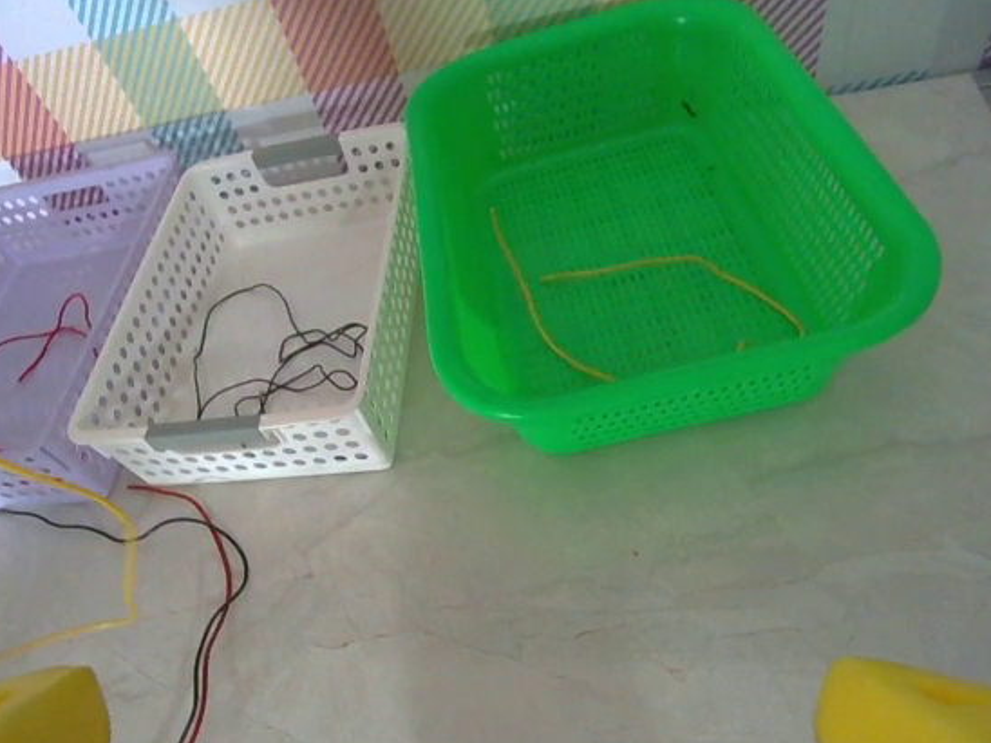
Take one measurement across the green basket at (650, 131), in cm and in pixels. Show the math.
True span ≈ 26.3 cm
Opposite edges: (424, 268), (879, 166)
Apparent span = sqrt((879 - 424)^2 + (268 - 166)^2) = 466 px
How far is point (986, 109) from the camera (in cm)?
53.7
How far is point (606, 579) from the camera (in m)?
0.40
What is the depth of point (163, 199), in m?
0.61
